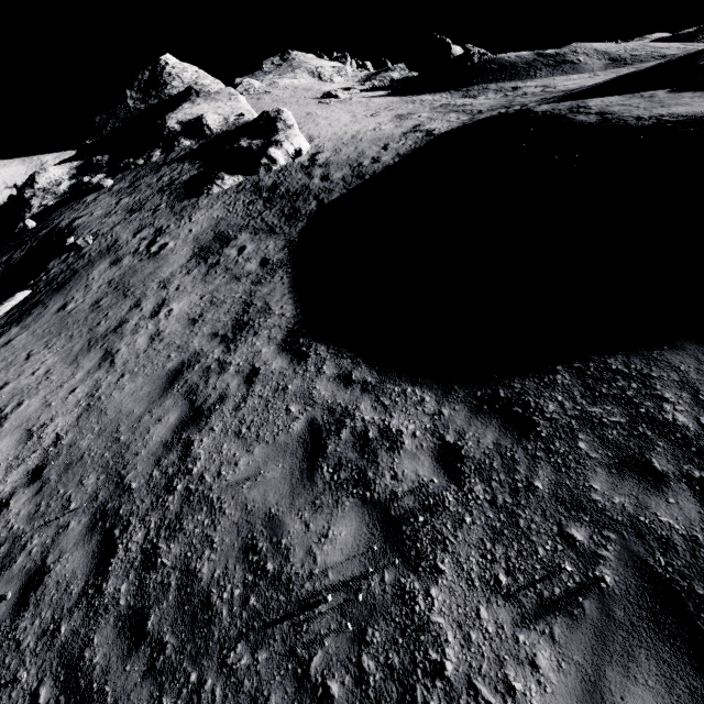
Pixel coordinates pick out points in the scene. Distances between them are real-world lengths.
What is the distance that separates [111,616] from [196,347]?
17.5 feet

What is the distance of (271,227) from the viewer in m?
13.9

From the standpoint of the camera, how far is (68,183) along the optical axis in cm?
2895

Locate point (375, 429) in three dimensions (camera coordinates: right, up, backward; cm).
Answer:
(35, -114, -520)

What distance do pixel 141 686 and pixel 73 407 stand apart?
237 inches

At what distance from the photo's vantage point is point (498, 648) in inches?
120

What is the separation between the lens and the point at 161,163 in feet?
86.5

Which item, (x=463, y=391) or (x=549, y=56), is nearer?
(x=463, y=391)

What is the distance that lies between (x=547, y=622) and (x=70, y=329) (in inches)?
524

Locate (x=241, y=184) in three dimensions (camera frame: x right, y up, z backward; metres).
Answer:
(-5.99, 9.09, -19.08)

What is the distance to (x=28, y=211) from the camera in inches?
1065

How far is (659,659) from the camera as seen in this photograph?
9.05 ft

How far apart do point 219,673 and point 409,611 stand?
6.55 feet

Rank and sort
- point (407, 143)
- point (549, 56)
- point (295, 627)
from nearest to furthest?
point (295, 627) → point (407, 143) → point (549, 56)

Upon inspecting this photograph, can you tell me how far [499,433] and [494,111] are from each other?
21.4 m

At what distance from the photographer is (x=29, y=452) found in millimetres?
6801

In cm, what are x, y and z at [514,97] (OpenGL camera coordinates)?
(1186, 1862, -2573)

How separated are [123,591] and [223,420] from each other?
2552 mm

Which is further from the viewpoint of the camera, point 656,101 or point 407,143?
point 407,143

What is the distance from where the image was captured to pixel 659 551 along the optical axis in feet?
10.6

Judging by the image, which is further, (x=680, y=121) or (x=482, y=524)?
(x=680, y=121)

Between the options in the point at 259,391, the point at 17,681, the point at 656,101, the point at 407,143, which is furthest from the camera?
the point at 407,143

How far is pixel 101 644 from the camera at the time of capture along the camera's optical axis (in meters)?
3.98
